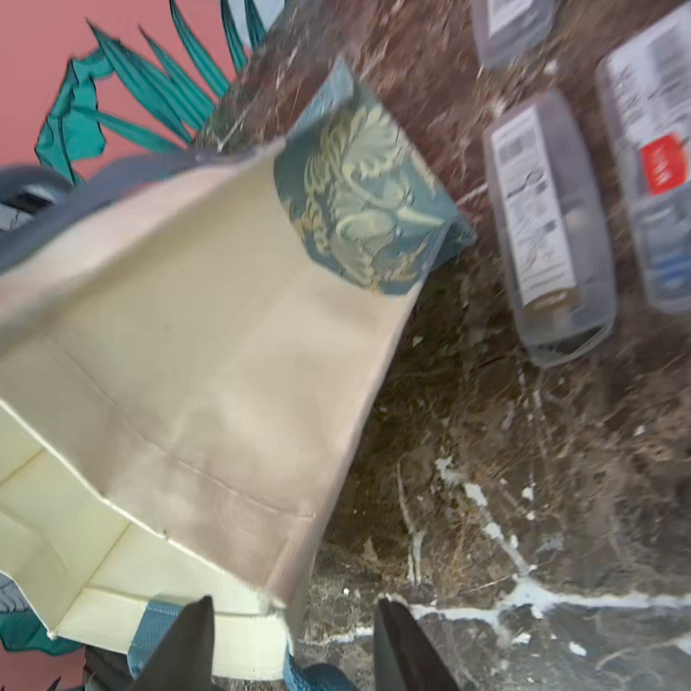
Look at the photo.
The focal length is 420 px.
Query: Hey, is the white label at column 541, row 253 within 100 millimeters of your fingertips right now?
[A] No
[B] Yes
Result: A
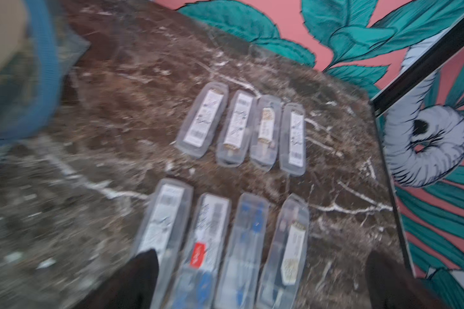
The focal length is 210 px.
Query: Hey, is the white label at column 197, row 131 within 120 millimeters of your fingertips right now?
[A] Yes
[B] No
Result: B
